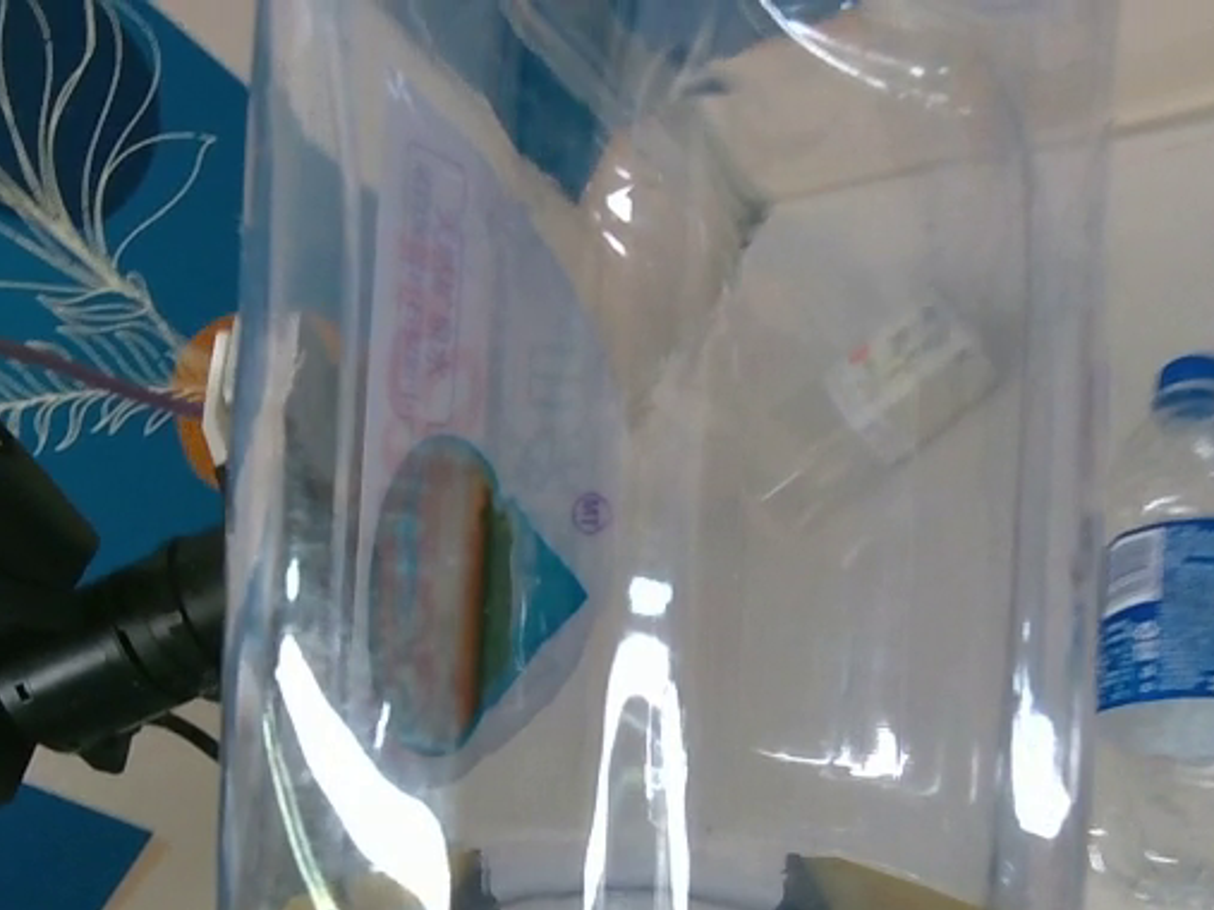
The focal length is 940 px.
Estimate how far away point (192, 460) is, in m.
0.72
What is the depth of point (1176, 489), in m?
0.37
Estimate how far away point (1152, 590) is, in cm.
34.4
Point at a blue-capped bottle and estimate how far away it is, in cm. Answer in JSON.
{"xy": [1193, 611], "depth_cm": 33.2}
